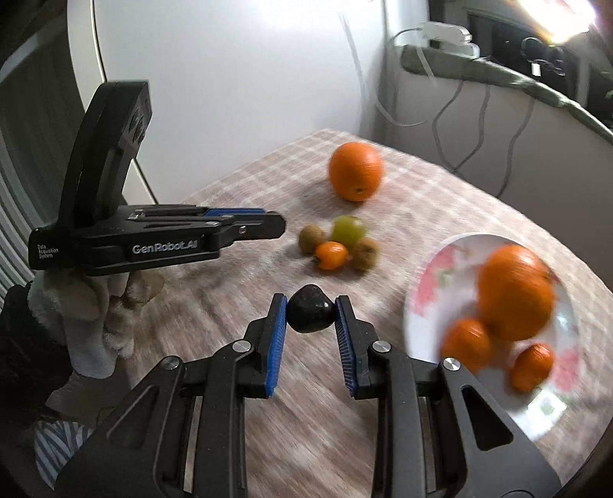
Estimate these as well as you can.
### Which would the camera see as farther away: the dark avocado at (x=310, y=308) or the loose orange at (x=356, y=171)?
the loose orange

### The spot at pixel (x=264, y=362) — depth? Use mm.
around 72 millimetres

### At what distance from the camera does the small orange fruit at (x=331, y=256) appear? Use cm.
around 19.3 centimetres

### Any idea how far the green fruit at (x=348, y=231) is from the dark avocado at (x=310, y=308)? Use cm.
around 10.7 centimetres

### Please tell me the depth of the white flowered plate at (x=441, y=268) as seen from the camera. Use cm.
around 15.8 centimetres

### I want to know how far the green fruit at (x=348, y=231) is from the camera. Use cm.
around 20.6 centimetres

